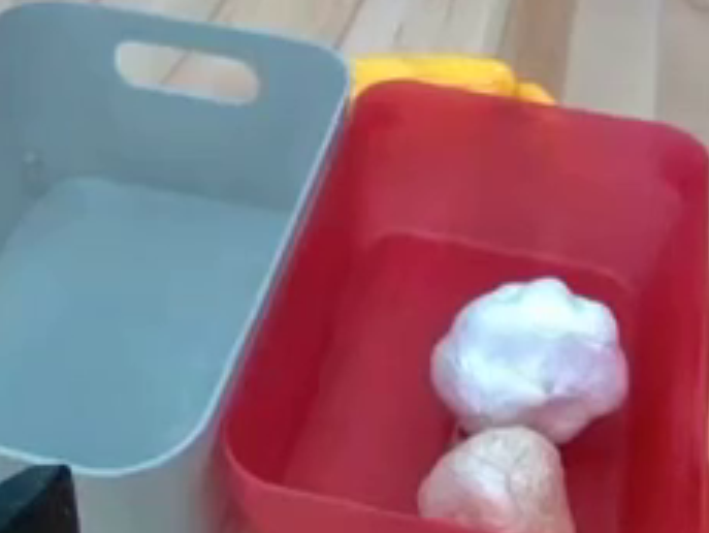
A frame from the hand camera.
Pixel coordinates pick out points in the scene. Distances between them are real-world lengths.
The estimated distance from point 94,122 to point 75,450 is 5.6in.
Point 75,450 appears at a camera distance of 12.8in.
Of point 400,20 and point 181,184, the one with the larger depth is point 400,20.
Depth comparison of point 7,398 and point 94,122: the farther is point 94,122.
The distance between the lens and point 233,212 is 16.3in.
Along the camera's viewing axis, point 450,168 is 15.4in out.
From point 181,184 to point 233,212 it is 1.0in.
